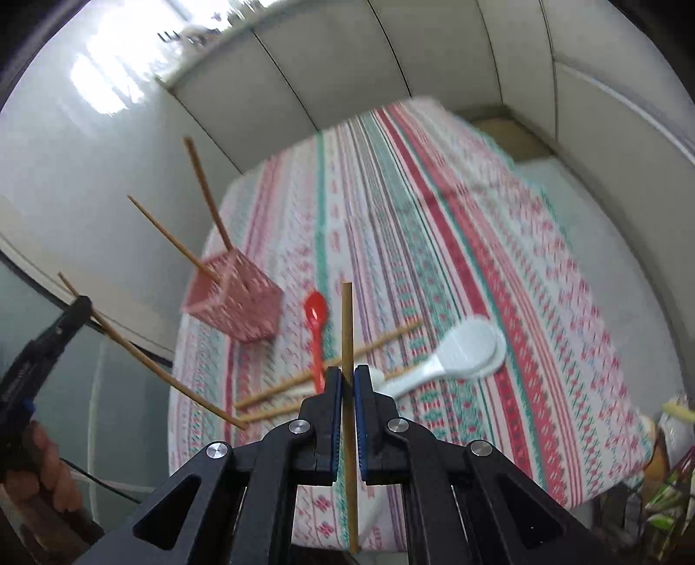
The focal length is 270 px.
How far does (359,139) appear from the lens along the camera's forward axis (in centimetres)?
49.2

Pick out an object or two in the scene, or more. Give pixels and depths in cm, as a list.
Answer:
- basket (239, 304): 27.2 cm
- red spoon (316, 322): 30.2 cm
- striped cloth (500, 261): 25.0 cm
- white rice paddle (465, 352): 22.2 cm

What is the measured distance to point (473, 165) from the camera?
32.8cm

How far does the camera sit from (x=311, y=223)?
410 millimetres

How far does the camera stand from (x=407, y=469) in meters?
0.065

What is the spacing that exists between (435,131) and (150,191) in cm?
76.4

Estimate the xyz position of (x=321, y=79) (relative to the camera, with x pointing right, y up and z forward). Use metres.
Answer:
(-0.100, 0.837, 0.724)

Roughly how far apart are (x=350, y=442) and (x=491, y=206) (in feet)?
1.000

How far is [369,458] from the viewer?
69mm

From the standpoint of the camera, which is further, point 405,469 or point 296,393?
point 296,393

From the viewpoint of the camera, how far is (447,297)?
10.23 inches

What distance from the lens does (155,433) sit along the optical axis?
37.1 centimetres

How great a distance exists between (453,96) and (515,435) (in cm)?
117.2

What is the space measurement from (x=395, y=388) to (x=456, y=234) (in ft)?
0.608

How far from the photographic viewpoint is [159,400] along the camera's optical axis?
409 millimetres

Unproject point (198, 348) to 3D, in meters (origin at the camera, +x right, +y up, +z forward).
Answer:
(-0.242, -0.069, 0.379)

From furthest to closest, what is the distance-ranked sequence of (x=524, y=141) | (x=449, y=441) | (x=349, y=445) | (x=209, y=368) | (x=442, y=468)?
(x=524, y=141)
(x=209, y=368)
(x=449, y=441)
(x=349, y=445)
(x=442, y=468)

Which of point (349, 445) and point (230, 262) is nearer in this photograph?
point (349, 445)
